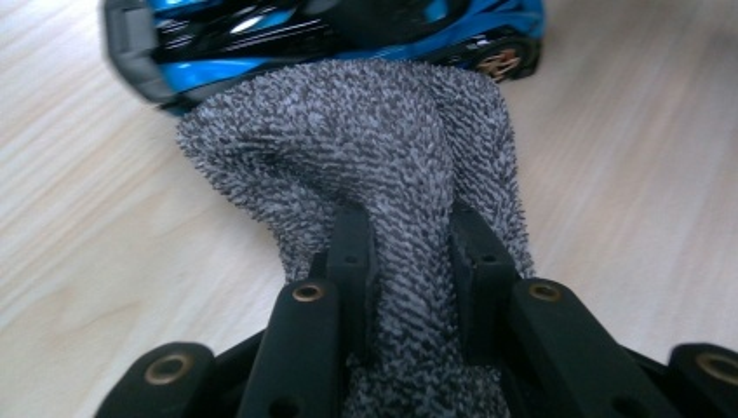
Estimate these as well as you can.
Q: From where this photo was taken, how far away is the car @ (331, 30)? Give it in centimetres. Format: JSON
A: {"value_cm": 11.7}
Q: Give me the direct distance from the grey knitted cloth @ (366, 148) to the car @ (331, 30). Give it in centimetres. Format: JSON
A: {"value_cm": 5.7}
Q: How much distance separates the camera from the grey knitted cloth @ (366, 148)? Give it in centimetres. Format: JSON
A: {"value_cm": 8.2}
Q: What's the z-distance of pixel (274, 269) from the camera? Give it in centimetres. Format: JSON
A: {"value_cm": 11.9}
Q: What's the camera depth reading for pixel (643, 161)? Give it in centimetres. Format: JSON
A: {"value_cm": 13.5}
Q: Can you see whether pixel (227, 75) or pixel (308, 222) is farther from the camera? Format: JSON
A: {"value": "pixel (227, 75)"}
